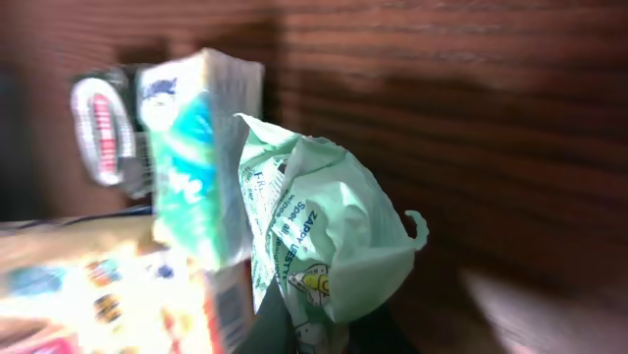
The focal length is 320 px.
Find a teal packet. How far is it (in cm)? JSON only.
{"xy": [201, 88], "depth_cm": 9.9}
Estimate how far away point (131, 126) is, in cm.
15.0
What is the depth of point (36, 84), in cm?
29.0
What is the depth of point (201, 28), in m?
0.139
